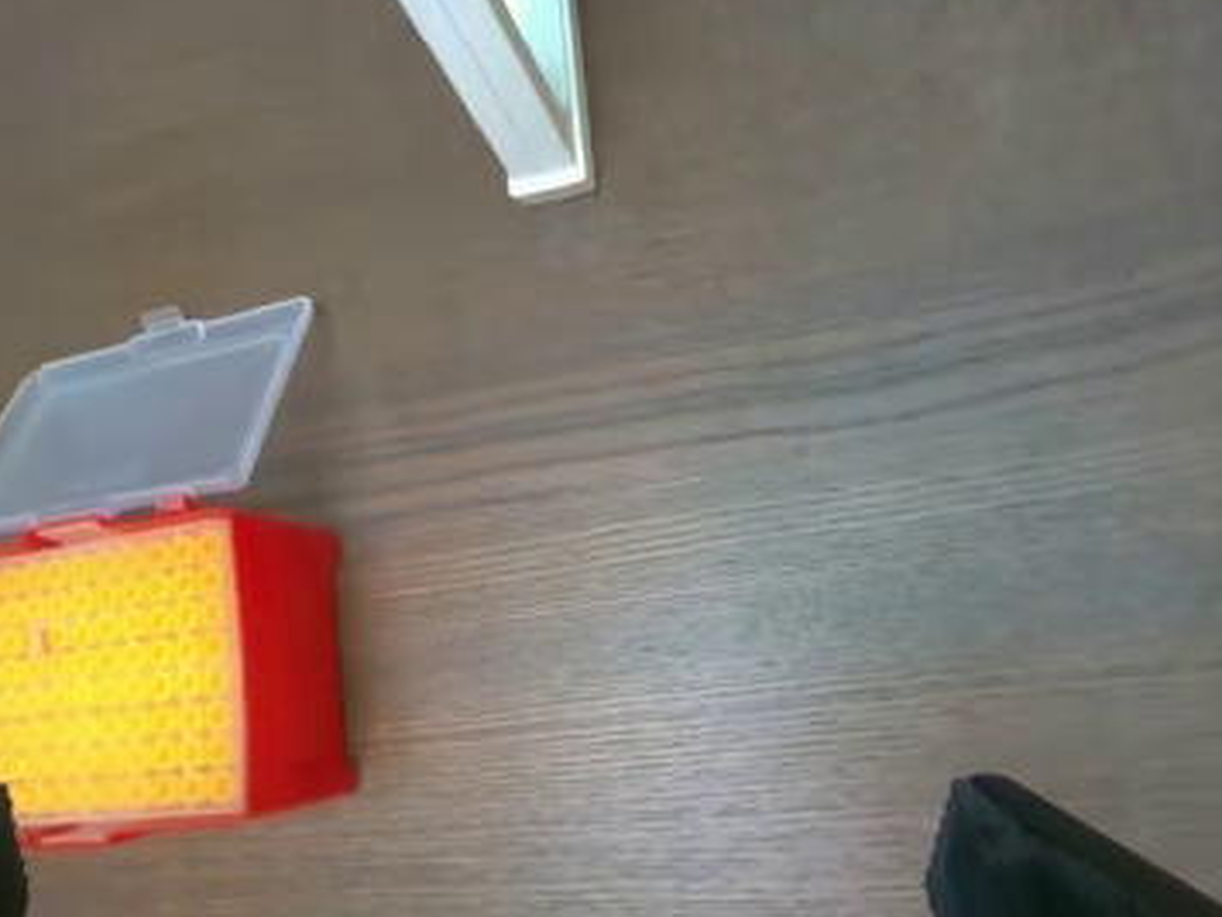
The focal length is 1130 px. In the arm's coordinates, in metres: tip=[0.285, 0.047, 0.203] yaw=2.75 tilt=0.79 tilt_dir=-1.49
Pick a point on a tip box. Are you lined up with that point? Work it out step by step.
Tip box: at (125, 678)
Going straight down, the gripper lands at: (824, 715)
Error right in the image ≈ -0.181 m
Error up in the image ≈ 0.004 m
Image right, in the arm's axes = (cos(yaw), sin(yaw)) = (cos(2.75), sin(2.75)) = (-0.924, 0.382)
Image up, in the arm's axes = (-sin(yaw), cos(yaw)) = (-0.382, -0.924)
Move = error right × image right + error up × image up = -0.181 × (-0.924, 0.382) + 0.004 × (-0.382, -0.924) = (0.166, -0.073) m
Goal = tip + move = (0.285, 0.047) + (0.166, -0.073) = (0.451, -0.026) m
Length of the move = √(0.166² + (-0.073)²) = 0.181 m
Lined up (within 0.02 m)? 0.181 ≥ 0.02, so no
